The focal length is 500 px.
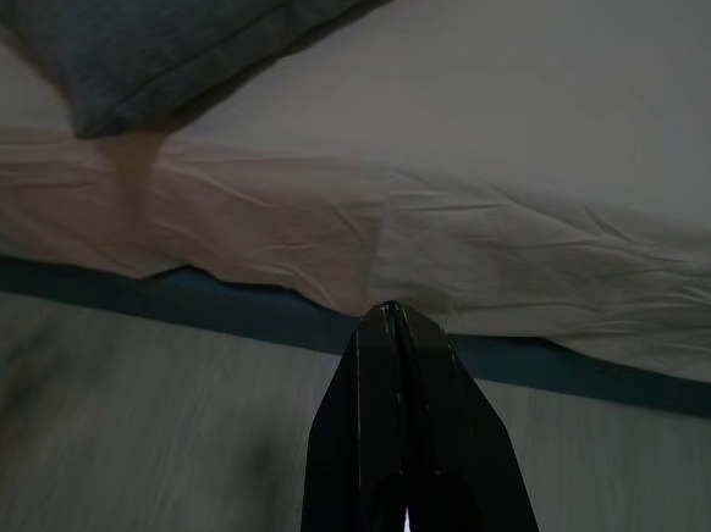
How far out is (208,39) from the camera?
362 millimetres

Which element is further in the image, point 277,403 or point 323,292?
point 277,403

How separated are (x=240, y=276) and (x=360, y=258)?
169mm

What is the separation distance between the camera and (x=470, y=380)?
3.40 inches

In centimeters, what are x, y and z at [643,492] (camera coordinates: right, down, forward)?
(39.3, 31.0, 68.5)

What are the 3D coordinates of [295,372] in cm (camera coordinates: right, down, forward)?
(-9.2, 16.2, 75.8)

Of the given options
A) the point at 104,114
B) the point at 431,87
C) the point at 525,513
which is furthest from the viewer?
the point at 431,87

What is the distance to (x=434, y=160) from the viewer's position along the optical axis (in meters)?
0.41

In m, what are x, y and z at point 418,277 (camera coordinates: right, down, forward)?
(0.059, 0.010, 0.467)

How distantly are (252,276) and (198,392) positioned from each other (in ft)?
1.02

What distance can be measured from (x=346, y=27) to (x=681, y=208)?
0.34 meters

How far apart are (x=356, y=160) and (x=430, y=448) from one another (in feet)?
1.16

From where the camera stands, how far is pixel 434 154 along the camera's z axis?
1.347 ft

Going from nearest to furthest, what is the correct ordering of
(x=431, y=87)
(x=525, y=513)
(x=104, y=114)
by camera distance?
(x=525, y=513)
(x=104, y=114)
(x=431, y=87)

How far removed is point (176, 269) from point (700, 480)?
0.76m

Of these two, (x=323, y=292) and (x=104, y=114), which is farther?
(x=323, y=292)

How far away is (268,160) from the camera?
412 millimetres

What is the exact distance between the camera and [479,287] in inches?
18.38

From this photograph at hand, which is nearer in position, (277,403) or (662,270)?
(662,270)

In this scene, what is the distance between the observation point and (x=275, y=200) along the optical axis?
43.0 cm

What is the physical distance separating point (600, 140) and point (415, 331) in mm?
403

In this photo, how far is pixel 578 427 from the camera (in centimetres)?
72.3

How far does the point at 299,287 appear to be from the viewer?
1.769 ft
